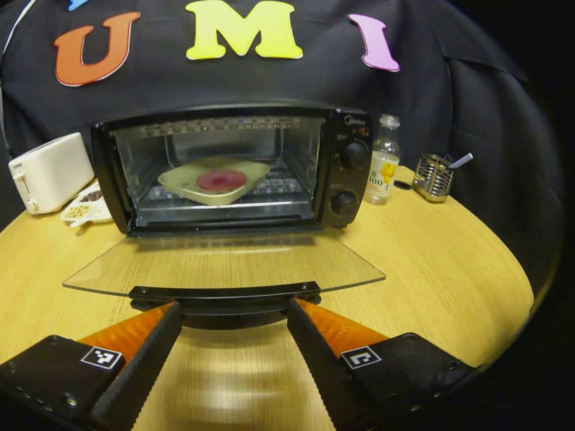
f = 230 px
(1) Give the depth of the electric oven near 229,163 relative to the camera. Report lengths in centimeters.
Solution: 38
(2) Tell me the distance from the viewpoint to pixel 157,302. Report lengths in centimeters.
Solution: 13
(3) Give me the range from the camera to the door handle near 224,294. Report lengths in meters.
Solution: 0.15
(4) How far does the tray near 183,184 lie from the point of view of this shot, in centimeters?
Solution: 31
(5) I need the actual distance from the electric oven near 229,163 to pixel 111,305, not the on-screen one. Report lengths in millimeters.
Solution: 315
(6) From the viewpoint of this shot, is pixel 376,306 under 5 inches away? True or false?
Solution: false
